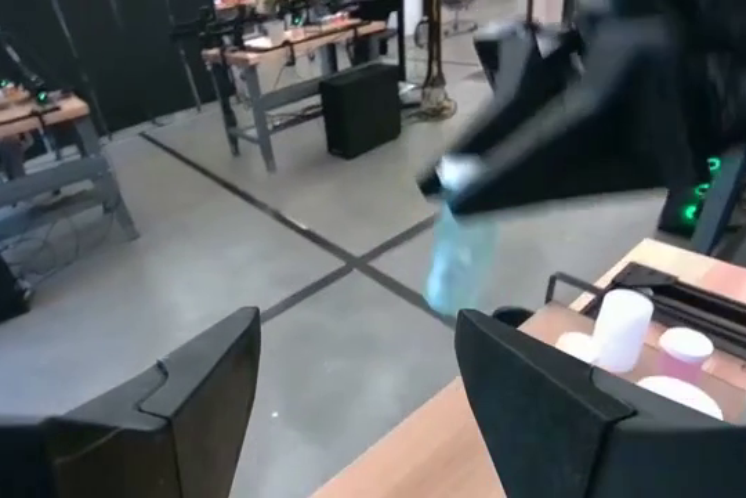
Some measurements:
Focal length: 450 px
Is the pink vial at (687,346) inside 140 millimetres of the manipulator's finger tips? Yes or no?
No
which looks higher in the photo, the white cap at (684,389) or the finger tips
The finger tips
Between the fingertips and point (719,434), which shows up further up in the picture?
The fingertips
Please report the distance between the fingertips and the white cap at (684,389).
~231 millimetres
